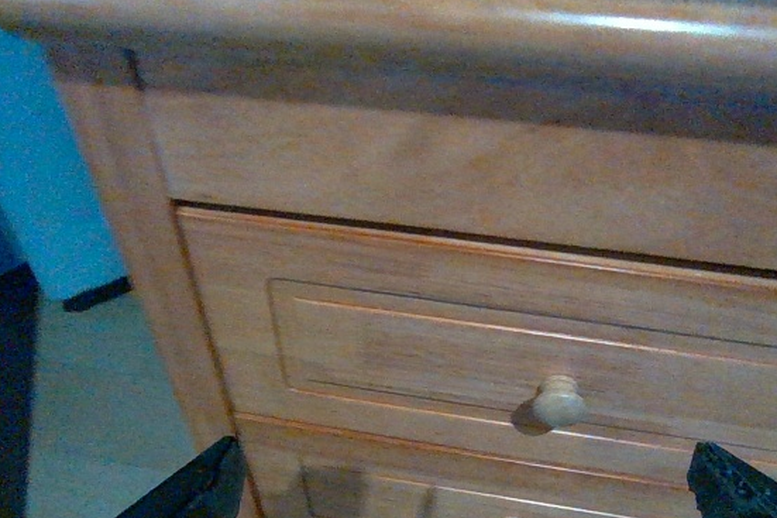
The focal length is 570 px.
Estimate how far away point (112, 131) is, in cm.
21.7
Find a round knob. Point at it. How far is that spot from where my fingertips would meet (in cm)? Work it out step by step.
Where the fingertips would meet: pixel (464, 462), depth ≈ 10.2 cm
Round knob: pixel (559, 405), depth ≈ 26.0 cm
Forward = object depth − fingertip depth = 26.0 − 10.2 = 15.8 cm
Right of the fingertips ≈ 5.8 cm
Down from the fingertips ≈ 0.7 cm
Straight-line distance = √(forward² + right² + down²) = √(15.8² + 5.8² + 0.7²) = 16.8 cm
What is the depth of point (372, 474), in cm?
36.3
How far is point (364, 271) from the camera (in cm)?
24.8
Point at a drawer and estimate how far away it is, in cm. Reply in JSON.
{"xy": [354, 480], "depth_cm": 37.1}
